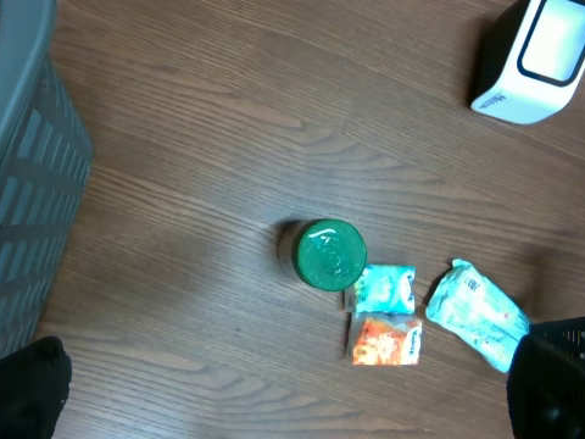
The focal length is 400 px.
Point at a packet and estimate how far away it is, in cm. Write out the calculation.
Pixel: (471, 309)
Edges: (463, 338), (500, 289)
Size in pixels = √((500 − 463)² + (338 − 289)²) = 61 px
Actual size ≈ 7.0 cm
Depth = focal length × actual size ÷ size in pixels = 400 × 7.0 ÷ 61 = 45.9 cm
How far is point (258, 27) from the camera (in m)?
0.437
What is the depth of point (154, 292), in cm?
41.0
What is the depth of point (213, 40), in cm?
42.9
